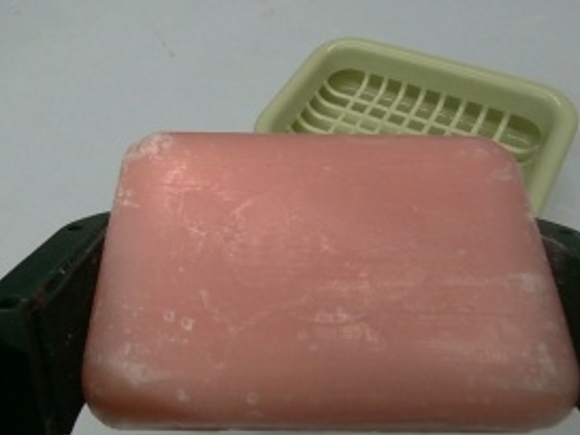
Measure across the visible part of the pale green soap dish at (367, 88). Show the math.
Actual size: about 12.1 cm
Edges: (292, 76), (564, 156)
Size in the image = sqrt((564 - 292)^2 + (156 - 76)^2) = 284 px
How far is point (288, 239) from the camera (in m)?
0.075
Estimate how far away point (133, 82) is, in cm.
29.3
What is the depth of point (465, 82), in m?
0.207
